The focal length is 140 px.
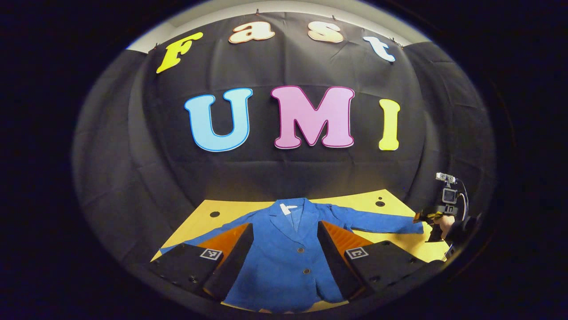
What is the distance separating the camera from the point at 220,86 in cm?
43.3

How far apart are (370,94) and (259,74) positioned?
0.46 m

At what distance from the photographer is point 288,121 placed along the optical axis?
0.50 m

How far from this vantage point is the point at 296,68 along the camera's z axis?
0.41 metres

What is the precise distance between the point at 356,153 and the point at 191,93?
0.77 m

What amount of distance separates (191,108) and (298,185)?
61.0 centimetres

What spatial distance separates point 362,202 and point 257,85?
0.72 meters

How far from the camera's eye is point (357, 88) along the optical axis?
1.446ft

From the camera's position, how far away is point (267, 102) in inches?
18.68

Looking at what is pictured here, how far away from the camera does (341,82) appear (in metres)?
0.43

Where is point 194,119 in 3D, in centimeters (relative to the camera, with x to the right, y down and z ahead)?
(-37.3, -21.5, 48.2)

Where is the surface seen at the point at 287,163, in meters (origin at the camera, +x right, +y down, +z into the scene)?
(0.015, -0.006, 0.585)

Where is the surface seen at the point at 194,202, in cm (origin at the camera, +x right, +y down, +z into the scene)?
(-53.9, 25.9, 70.4)

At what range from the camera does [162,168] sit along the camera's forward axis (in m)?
0.59

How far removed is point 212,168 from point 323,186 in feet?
1.73

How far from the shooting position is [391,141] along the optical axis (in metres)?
0.52

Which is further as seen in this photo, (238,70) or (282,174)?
(282,174)

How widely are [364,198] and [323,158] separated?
1.020 feet

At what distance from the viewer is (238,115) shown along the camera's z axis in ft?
1.61
